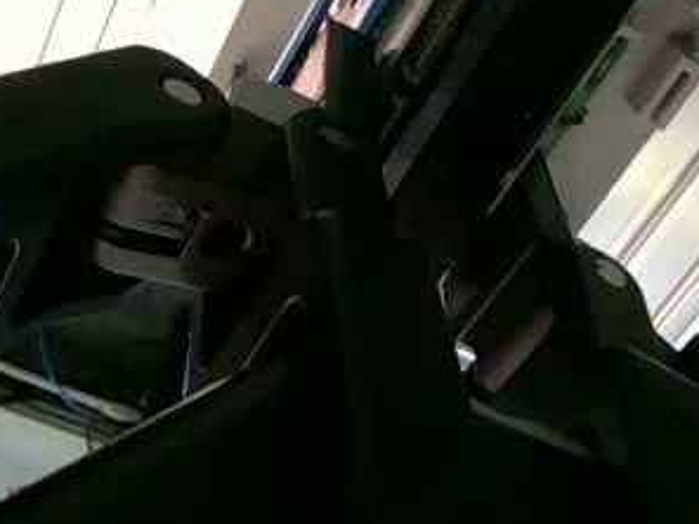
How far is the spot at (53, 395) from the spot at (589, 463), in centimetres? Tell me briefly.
The distance of the spot at (53, 395) from the spot at (589, 463) is about 135.4cm.

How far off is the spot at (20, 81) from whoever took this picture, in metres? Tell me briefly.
Measured from the camera, the spot at (20, 81) is 0.098m away.

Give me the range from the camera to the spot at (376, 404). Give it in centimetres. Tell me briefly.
The spot at (376, 404) lies at roughly 7.9cm from the camera.

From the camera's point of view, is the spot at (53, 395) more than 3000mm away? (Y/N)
N

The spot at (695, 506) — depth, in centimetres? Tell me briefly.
From the viewpoint of this photo, the spot at (695, 506) is 8.6cm away.

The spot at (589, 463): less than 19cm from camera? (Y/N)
Y

